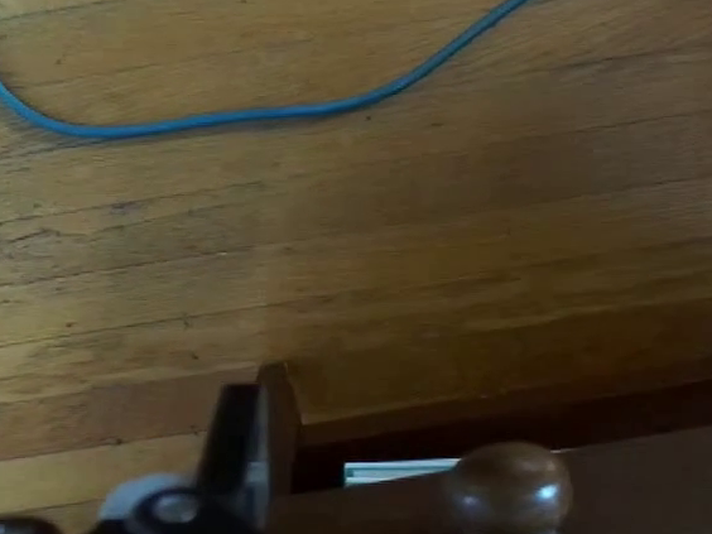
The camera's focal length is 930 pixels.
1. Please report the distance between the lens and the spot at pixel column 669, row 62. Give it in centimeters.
74.7 centimeters
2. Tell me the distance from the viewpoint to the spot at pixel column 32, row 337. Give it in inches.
31.1 inches
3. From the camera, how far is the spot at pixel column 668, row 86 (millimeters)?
751 millimeters
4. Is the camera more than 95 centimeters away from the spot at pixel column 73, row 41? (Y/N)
N
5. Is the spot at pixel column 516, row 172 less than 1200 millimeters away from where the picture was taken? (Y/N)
Y
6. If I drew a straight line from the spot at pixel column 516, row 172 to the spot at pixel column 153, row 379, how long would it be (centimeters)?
35.6 centimeters
